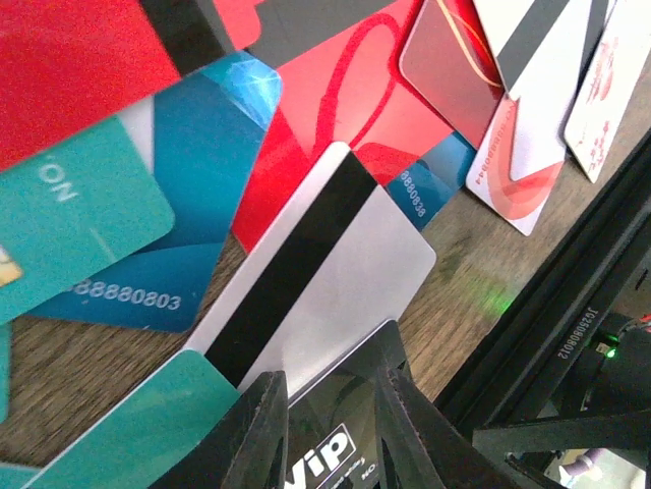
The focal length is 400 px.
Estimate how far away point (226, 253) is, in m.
0.081
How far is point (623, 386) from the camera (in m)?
0.179
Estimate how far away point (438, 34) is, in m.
0.096
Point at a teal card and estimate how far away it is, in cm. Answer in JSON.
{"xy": [84, 204], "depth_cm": 6.2}
